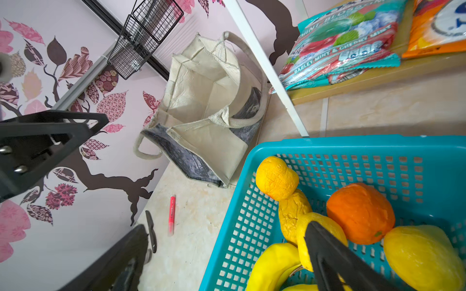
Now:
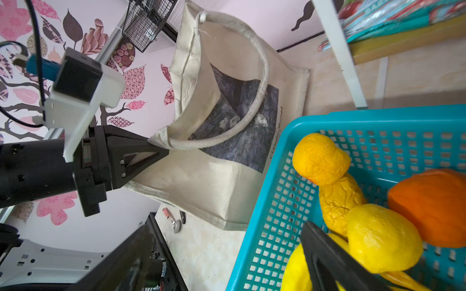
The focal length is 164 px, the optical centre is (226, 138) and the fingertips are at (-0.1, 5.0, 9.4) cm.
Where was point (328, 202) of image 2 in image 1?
[284, 215]
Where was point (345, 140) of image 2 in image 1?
[295, 162]
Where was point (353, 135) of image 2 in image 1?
[300, 158]
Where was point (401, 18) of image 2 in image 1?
[314, 78]
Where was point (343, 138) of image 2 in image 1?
[294, 161]
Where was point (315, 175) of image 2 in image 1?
[272, 191]
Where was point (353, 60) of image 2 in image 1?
[292, 102]
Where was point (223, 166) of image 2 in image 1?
[196, 185]
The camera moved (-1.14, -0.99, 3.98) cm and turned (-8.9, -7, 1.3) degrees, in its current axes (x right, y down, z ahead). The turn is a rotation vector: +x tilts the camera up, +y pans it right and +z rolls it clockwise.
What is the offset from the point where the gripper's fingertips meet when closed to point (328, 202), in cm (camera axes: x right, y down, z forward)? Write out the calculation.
Same point in image 1: (284, 215)
Lens distortion: small
Corrected for the turn = (284, 215) rotated by (8.9, 7, -1.3) degrees = (305, 187)
Parallax in x = 305 - 328 = -23 px
Pixels from centre = 305 - 226 = 79 px
Depth = (focal length * move right - pixels from centre * move ahead) / parallax = (164 * (-1.14) - 79 * 3.98) / (-23) = (-186.96 - 314.42) / (-23) = -501.38 / (-23) = 21.8 cm
Right of the camera ≈ 13.7 cm
Down from the camera ≈ 8.0 cm
From the fingertips = (right, down, depth) - fingertips = (13.7, 8.0, 21.8) - (-0.1, 5.0, 9.4) = (13.8, 3.0, 12.4) cm
Would the fingertips close on that exact spot? no
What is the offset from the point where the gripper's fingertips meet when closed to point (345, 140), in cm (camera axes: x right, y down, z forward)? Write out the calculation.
Same point in image 1: (295, 162)
Lens distortion: small
Corrected for the turn = (295, 162) rotated by (8.9, 7, -1.3) degrees = (319, 135)
Parallax in x = 319 - 345 = -26 px
Pixels from centre = 319 - 226 = 93 px
Depth = (focal length * move right - pixels from centre * move ahead) / parallax = (164 * (-1.14) - 93 * 3.98) / (-26) = (-186.96 - 370.14) / (-26) = -557.1 / (-26) = 21.4 cm
Right of the camera ≈ 15.7 cm
Down from the camera ≈ 0.2 cm
From the fingertips = (right, down, depth) - fingertips = (15.7, 0.2, 21.4) - (-0.1, 5.0, 9.4) = (15.8, -4.8, 12.0) cm
Would the fingertips close on that exact spot? no
